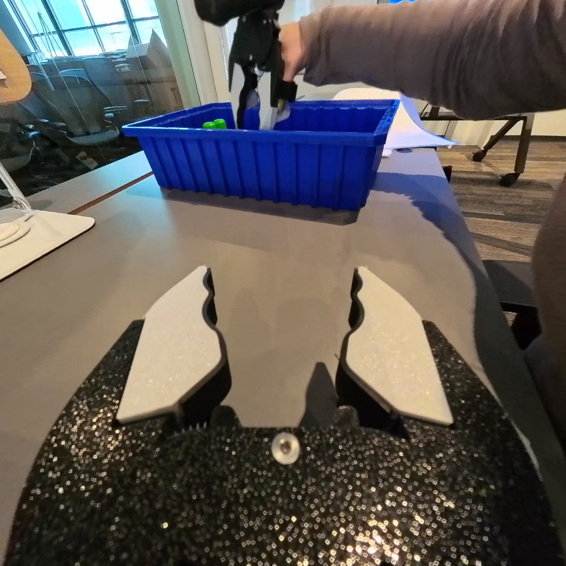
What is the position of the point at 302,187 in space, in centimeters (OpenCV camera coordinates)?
(2.9, -14.1, 35.2)

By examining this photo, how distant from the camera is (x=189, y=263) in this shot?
0.920 ft

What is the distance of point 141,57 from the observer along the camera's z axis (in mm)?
3059

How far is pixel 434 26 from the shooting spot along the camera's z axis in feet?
0.932

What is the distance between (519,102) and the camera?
27.6 centimetres

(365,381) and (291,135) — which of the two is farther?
(291,135)

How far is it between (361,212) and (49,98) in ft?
12.226

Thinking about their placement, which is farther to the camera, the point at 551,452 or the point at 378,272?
the point at 378,272

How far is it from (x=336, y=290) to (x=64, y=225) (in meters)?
0.412

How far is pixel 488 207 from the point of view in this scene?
1832 millimetres

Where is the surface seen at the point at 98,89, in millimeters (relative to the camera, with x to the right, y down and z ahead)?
(-2123, -2235, 2739)

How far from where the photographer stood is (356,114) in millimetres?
464

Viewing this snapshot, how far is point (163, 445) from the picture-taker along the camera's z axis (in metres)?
0.050

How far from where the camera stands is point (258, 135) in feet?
1.026

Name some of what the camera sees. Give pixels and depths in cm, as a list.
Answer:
- bin [263, 165]: 35.0 cm
- grey table [107, 275]: 27.2 cm
- chair [505, 291]: 29.7 cm

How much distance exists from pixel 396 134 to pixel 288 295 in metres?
0.634

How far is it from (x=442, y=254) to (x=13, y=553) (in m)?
0.327

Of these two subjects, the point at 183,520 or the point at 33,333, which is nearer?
the point at 183,520
